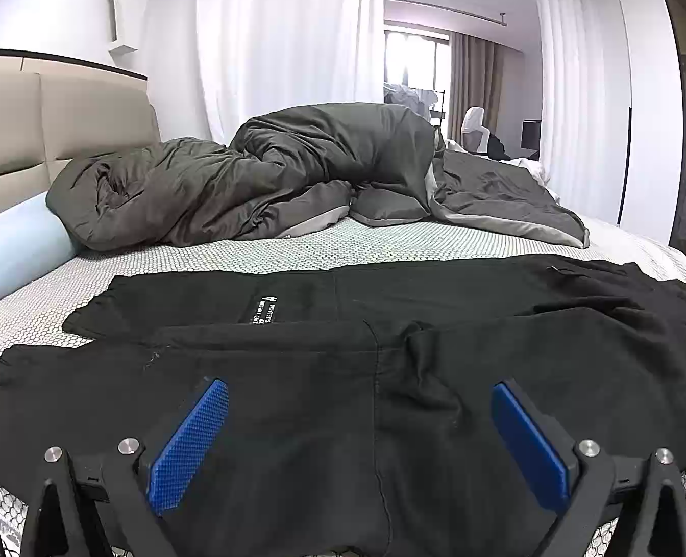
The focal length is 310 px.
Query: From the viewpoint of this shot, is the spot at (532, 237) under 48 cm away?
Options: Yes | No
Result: No
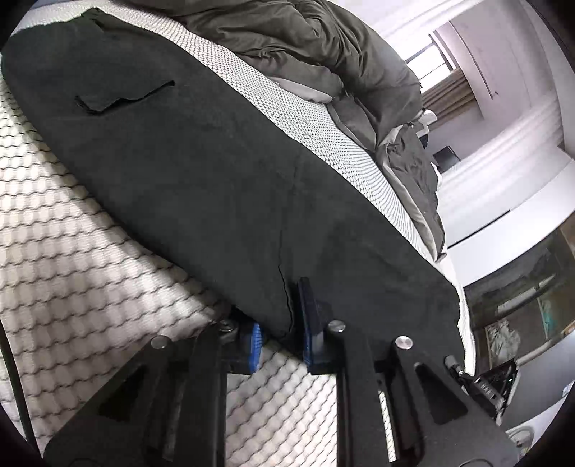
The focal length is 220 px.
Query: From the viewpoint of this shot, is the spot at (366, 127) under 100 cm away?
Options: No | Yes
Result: Yes
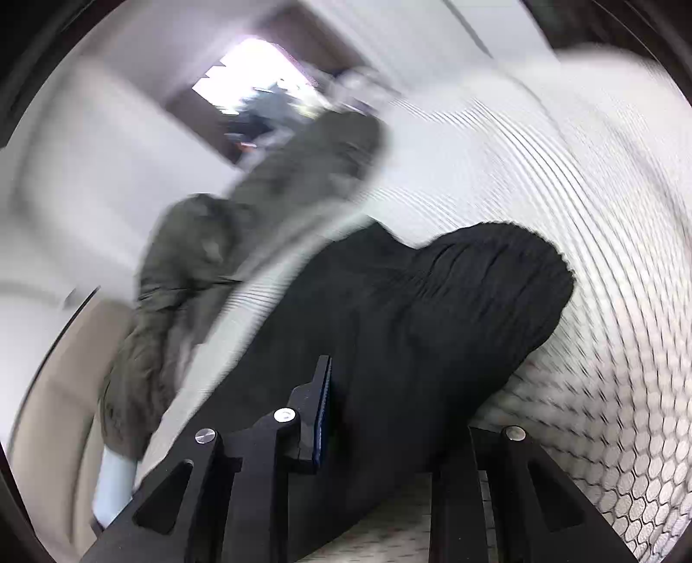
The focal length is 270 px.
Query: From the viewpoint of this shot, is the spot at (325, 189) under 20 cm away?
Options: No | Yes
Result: No
